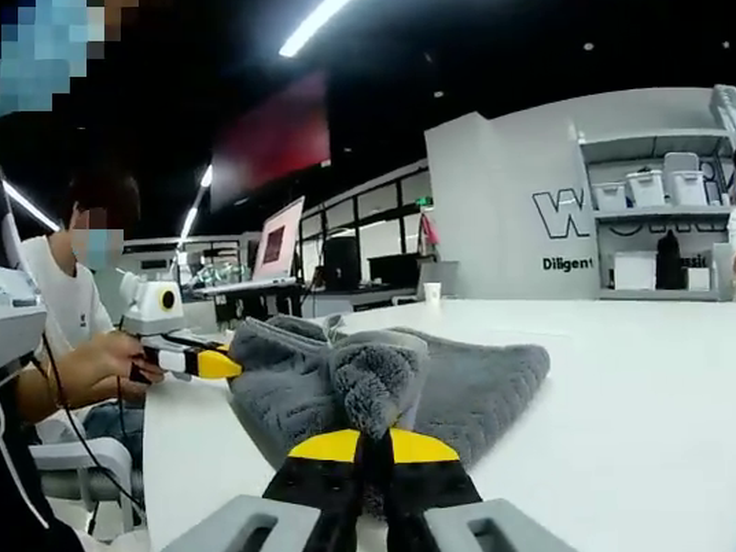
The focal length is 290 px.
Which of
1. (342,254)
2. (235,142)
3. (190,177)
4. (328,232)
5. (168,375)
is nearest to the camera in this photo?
(168,375)

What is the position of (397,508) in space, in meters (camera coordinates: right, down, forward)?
(0.008, 0.059, 0.057)

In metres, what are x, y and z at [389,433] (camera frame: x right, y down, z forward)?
(0.009, 0.062, 0.102)

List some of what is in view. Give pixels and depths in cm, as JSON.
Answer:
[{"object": "towel", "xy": [392, 374], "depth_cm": 13.3}]

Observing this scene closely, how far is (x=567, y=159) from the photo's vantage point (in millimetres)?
2150

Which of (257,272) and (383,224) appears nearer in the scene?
(257,272)

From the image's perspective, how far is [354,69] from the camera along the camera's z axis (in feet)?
7.271

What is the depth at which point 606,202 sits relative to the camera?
159.5 cm

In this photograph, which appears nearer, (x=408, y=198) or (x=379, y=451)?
(x=379, y=451)

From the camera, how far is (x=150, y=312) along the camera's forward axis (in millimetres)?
272

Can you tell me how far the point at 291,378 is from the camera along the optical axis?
220 millimetres

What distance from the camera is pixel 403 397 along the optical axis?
124mm

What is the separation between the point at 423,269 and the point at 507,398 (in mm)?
2774

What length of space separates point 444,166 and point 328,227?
305.5cm

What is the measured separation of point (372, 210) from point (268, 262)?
407.5 cm

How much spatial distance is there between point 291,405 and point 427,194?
4.169 m

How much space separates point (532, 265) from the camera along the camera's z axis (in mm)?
2513

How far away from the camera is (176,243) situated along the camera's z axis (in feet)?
17.542
